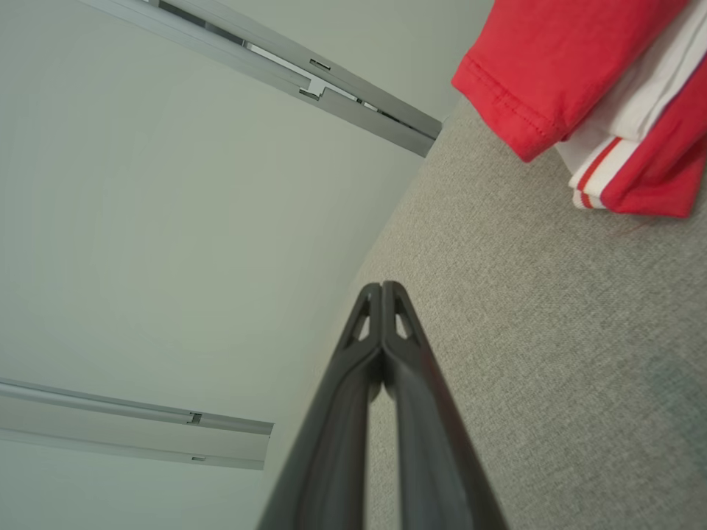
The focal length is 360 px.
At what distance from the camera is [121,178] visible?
0.499 meters

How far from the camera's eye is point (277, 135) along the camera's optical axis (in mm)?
493

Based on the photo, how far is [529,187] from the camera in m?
0.194

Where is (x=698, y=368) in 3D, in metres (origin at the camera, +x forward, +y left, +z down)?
(0.107, -0.111, 0.033)

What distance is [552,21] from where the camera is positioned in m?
0.139

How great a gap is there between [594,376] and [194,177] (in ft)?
1.709

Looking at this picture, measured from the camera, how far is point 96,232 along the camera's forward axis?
1.780 ft

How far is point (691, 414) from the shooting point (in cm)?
10.7

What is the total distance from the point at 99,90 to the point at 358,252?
40.7cm

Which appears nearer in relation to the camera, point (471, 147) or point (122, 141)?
point (471, 147)

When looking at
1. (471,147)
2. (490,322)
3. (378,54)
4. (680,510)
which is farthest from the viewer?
(378,54)

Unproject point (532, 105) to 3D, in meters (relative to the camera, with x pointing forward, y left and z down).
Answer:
(0.140, -0.072, -0.064)

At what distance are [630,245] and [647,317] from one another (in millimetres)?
30

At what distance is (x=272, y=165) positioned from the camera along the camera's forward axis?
516 mm

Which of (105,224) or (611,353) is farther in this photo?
(105,224)

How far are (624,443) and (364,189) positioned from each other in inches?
18.43

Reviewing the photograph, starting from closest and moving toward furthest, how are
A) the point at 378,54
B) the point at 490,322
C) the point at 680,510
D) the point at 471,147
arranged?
1. the point at 680,510
2. the point at 490,322
3. the point at 471,147
4. the point at 378,54

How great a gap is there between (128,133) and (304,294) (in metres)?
0.361

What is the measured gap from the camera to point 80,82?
424mm

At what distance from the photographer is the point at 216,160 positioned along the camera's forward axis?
0.505 m

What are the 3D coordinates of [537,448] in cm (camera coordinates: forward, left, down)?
(14.9, -7.8, 7.8)

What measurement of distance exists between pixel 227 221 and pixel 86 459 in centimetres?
66.8

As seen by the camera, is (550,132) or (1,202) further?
(1,202)
